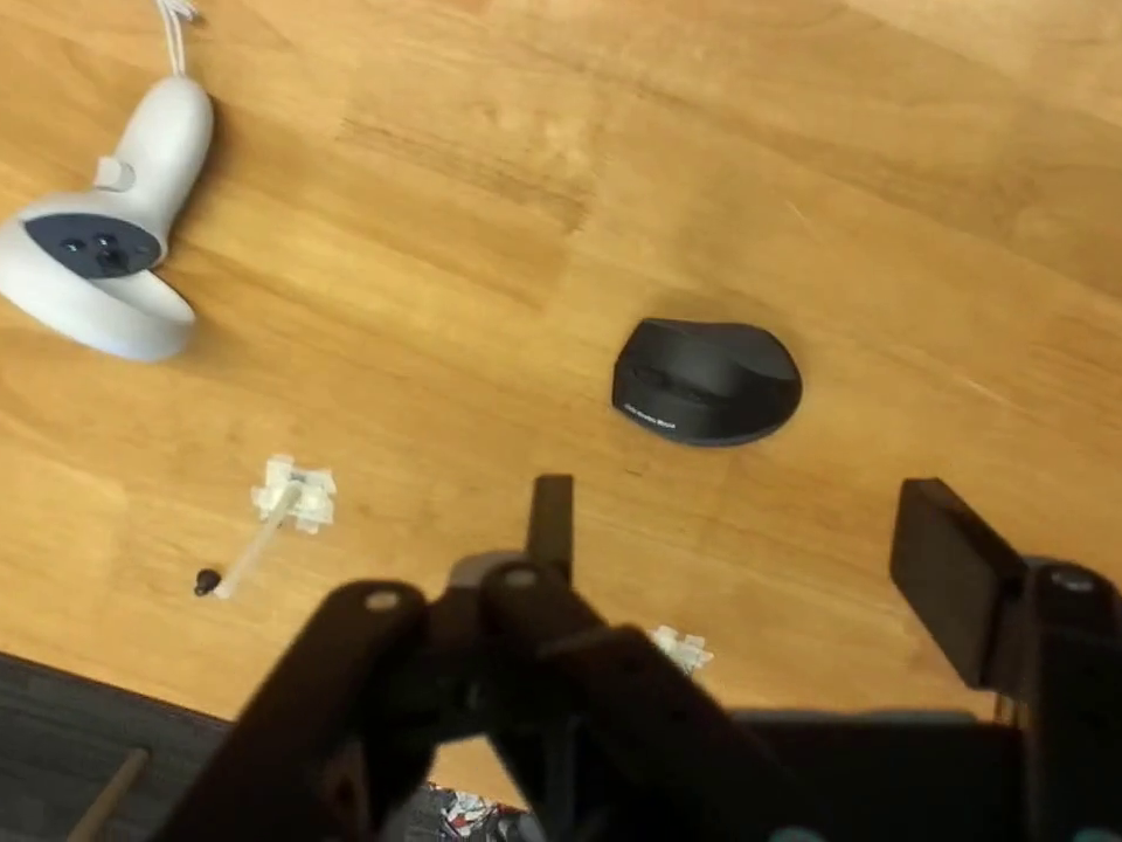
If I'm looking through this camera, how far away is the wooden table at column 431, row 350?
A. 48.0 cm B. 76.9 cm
A
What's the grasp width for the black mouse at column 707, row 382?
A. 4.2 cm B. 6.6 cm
B
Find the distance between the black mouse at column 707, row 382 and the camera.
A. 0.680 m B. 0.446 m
B
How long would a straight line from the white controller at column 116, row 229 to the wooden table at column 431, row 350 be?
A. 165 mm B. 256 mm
A
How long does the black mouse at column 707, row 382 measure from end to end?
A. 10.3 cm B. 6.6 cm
A
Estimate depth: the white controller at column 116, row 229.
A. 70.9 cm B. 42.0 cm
B
